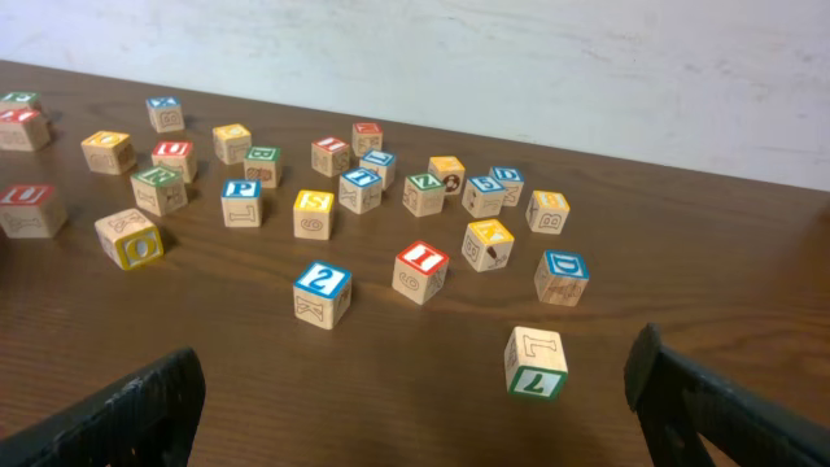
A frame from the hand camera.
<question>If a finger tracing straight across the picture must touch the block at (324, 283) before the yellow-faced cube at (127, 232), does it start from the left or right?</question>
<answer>Right.</answer>
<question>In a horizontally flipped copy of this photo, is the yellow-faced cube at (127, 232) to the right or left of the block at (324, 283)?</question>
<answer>Right.</answer>
